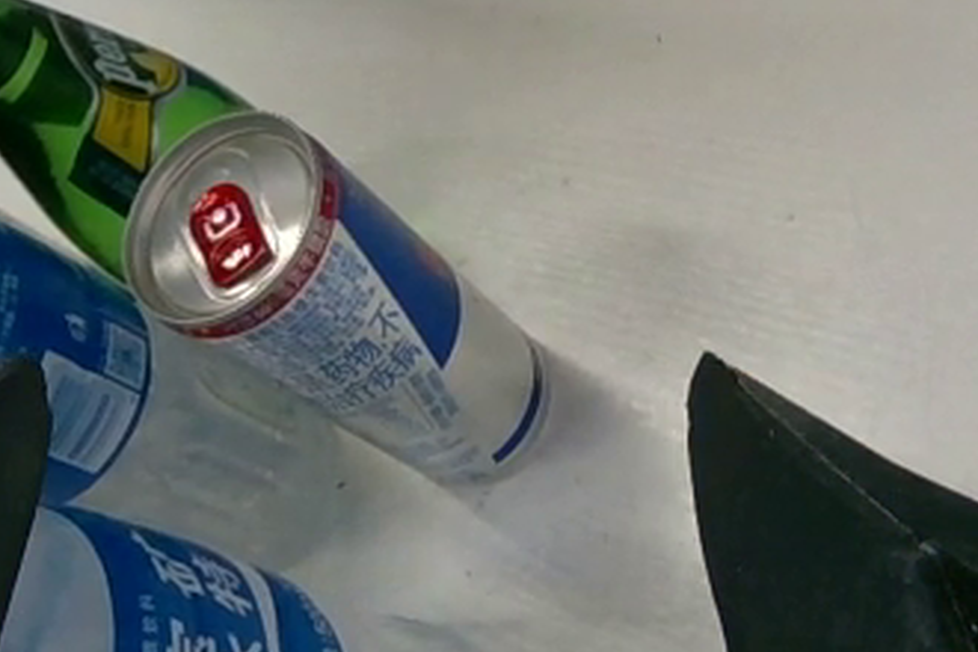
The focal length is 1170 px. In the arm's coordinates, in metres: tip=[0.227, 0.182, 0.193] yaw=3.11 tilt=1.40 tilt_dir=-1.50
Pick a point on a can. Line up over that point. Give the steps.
Can: pixel (265, 253)
Where the gripper would land: (757, 631)
Gap right in the image ≈ -0.057 m
Gap up in the image ≈ 0.060 m
Image right, in the arm's axes = (cos(yaw), sin(yaw)) = (cos(3.11), sin(3.11)) = (-1.000, 0.032)
Image up, in the arm's axes = (-sin(yaw), cos(yaw)) = (-0.032, -1.000)
Move = gap right × image right + gap up × image up = -0.057 × (-1.000, 0.032) + 0.060 × (-0.032, -1.000) = (0.055, -0.062) m
Target = tip + move = (0.227, 0.182) + (0.055, -0.062) = (0.282, 0.120) m
Distance to move = √(0.055² + (-0.062)²) = 0.083 m
Lined up before the move (within 0.02 m)? 0.083 ≥ 0.02, so no
